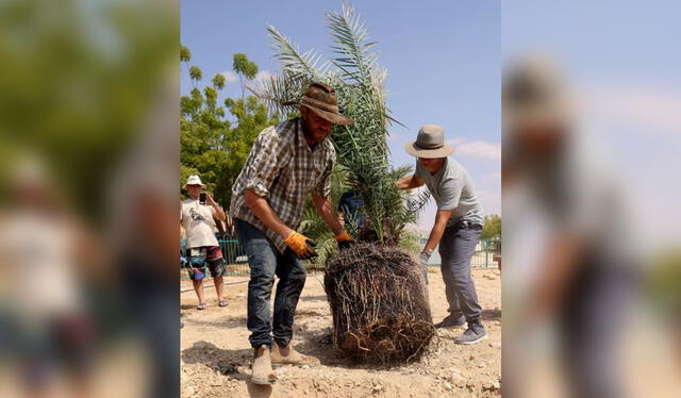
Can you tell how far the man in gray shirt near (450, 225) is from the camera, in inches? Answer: Somewhere near 182.6in.
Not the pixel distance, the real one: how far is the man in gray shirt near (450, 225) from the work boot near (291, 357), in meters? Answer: Estimated: 1.603m.
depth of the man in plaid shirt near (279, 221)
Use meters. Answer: I'd estimate 3.500m.
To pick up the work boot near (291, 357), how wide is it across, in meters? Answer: About 0.122m across.
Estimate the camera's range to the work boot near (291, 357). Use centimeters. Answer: It's 374.7cm away.
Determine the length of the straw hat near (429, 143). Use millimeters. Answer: My estimate is 313mm.
